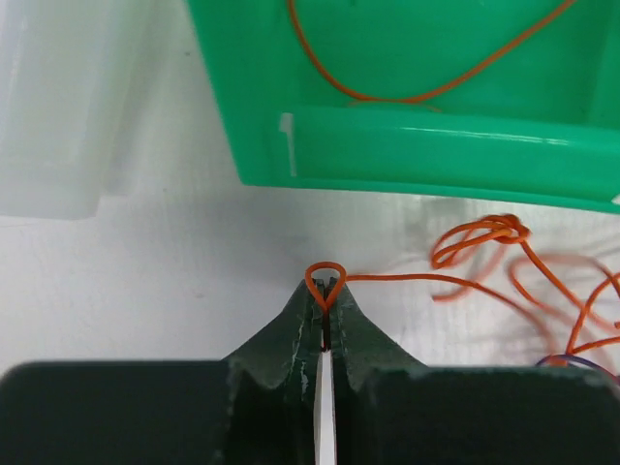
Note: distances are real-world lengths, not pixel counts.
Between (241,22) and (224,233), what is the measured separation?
84 millimetres

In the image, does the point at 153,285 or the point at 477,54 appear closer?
the point at 477,54

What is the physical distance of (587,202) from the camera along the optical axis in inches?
4.22

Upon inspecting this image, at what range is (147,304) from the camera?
0.517 feet

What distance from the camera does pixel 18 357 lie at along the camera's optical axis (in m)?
0.166

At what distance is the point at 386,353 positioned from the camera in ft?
0.266

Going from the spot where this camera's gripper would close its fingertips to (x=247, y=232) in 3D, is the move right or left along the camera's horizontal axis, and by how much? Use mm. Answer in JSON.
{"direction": "left", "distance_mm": 28}

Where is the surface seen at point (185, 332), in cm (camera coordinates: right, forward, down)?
(-4.6, 15.9, 3.8)

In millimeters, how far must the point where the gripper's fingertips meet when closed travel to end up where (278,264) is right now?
19

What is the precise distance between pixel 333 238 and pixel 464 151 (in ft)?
0.201

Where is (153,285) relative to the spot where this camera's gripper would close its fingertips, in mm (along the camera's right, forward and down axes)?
(-63, 7, -1)

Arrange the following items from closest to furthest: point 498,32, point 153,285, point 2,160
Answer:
1. point 2,160
2. point 498,32
3. point 153,285

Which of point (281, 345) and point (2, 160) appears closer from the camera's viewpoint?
point (281, 345)

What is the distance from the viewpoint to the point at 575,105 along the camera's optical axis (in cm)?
13.2

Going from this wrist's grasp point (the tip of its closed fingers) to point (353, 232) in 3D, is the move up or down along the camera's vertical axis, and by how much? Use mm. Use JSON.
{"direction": "up", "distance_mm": 20}

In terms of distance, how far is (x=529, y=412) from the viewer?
0.030 meters

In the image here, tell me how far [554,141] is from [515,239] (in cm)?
5.5

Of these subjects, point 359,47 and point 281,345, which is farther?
point 359,47

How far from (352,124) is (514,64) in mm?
75

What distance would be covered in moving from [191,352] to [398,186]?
102 mm

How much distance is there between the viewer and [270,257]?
151mm

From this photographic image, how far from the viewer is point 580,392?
31mm

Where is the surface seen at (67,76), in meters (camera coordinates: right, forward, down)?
(-0.061, 0.108, -0.039)

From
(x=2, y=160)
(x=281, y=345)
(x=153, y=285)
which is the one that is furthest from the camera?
(x=153, y=285)

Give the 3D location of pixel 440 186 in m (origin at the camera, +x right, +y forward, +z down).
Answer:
(0.035, 0.110, -0.012)

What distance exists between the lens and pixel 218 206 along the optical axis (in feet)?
0.487

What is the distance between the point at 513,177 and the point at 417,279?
0.056 meters
